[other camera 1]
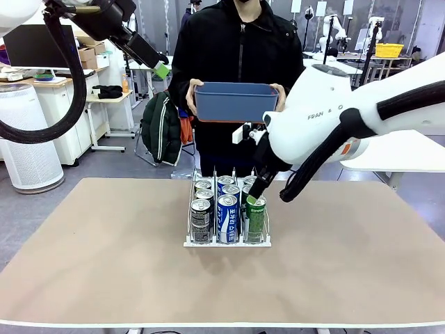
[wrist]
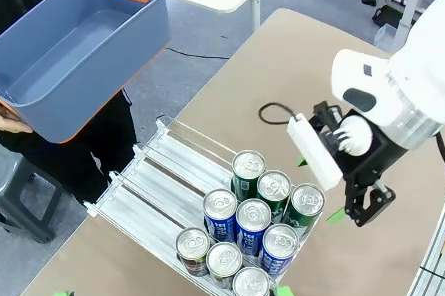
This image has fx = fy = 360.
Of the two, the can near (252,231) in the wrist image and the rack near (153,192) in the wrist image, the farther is the rack.
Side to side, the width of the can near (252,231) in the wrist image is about 1.7 inches.
